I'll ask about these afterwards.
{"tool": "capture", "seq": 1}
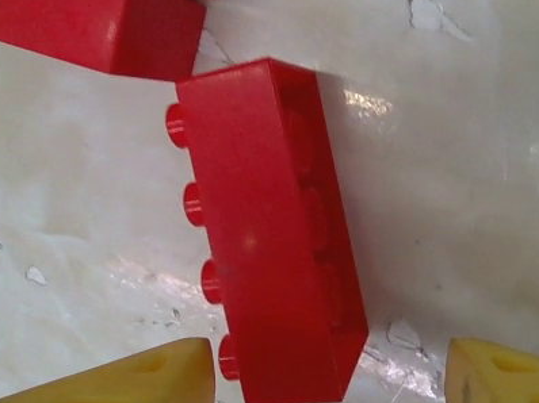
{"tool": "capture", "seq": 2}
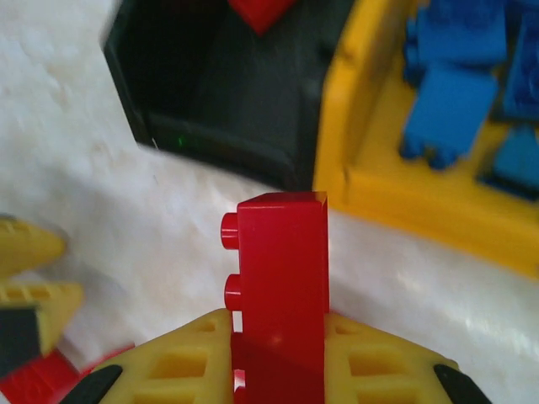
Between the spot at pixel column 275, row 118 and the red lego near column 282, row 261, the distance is 6.2 in.
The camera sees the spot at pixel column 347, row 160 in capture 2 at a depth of 6.2 in.
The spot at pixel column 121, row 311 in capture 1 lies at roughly 5.9 in from the camera.
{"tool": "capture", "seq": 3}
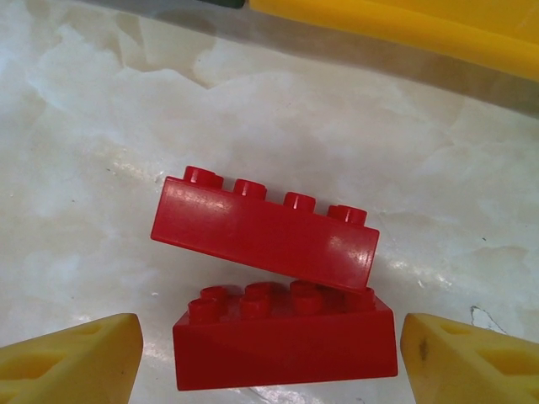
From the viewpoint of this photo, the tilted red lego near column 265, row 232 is 3.8 in away.
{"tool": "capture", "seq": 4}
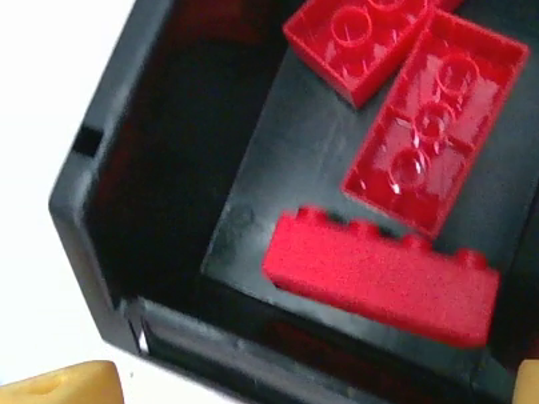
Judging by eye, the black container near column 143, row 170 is 5.4 in from the camera.
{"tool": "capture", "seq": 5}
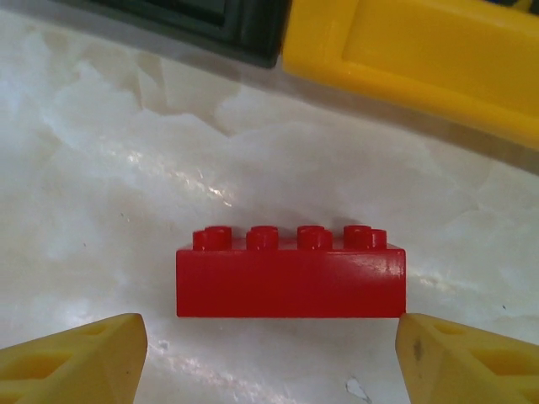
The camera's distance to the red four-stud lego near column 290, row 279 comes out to 3.7 in.
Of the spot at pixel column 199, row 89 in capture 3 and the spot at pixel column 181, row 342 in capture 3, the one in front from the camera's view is the spot at pixel column 181, row 342 in capture 3.
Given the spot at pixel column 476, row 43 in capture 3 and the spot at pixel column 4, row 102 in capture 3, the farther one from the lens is the spot at pixel column 4, row 102 in capture 3.
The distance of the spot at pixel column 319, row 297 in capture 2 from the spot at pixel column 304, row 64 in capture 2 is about 7.2 in.
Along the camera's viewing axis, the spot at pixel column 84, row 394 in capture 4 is 3.3 in out.
